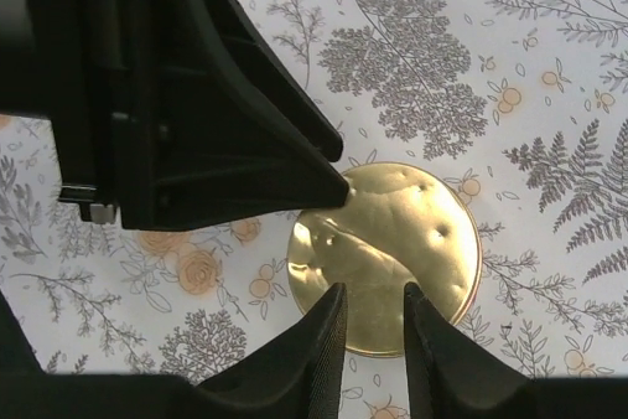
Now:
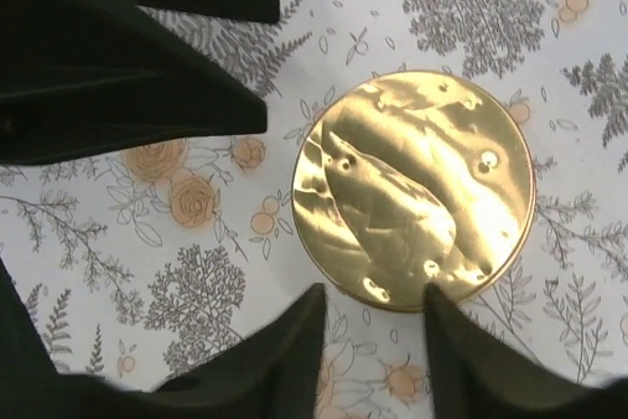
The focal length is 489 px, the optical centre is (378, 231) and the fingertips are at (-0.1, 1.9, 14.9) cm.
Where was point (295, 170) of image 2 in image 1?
[289, 243]
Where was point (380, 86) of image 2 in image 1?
[354, 175]
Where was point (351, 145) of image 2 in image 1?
[332, 223]
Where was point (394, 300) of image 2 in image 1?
[375, 348]
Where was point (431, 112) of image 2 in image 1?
[395, 194]
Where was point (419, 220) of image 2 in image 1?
[390, 281]
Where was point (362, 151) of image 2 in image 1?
[341, 228]
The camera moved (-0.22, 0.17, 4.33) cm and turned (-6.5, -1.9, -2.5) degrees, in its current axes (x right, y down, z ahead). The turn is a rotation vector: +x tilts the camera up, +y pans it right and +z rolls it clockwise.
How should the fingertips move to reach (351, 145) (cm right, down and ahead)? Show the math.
Same point in image 1: (332, 223)
Lens distortion: small
With the camera's turn undone = (332, 223) rotated by (6.5, 1.9, 2.5) degrees = (350, 166)
Parallax in y = 166 − 145 = 21 px
Pixels from centre = 166 − 231 = -65 px
Depth = (focal length × move down − pixels from centre × move ahead) ÷ parallax = (489 × 0.17 − (-65) × 4.33) ÷ 21 = (83.13 − (-281.45)) ÷ 21 = 364.58 ÷ 21 = 17.4 cm
Right of the camera = (x − centre x) × depth ÷ focal length = (351 − 378) × 17.4 ÷ 489 = -1.0 cm
Down from the camera = (y − centre y) × depth ÷ focal length = (145 − 231) × 17.4 ÷ 489 = -3.1 cm
Offset = (right, down, depth) − fingertips = (-1.0, -3.1, 17.4) − (-0.1, 1.9, 14.9) = (-0.9, -5.0, 2.5) cm
Between the fingers? no
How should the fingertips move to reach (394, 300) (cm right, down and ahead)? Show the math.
Same point in image 1: (375, 348)
Lens distortion: small
With the camera's turn undone = (375, 348) rotated by (6.5, 1.9, 2.5) degrees = (387, 291)
Parallax in y = 291 − 300 = -9 px, too small to triangulate
Estimated depth ≈ 15.7 cm
Right of the camera = (x − centre x) × depth ÷ focal length = (394 − 378) × 15.7 ÷ 489 = 0.5 cm
Down from the camera = (y − centre y) × depth ÷ focal length = (300 − 231) × 15.7 ÷ 489 = 2.2 cm
Offset = (right, down, depth) − fingertips = (0.5, 2.2, 15.7) − (-0.1, 1.9, 14.9) = (0.6, 0.3, 0.8) cm
Between the fingers? yes
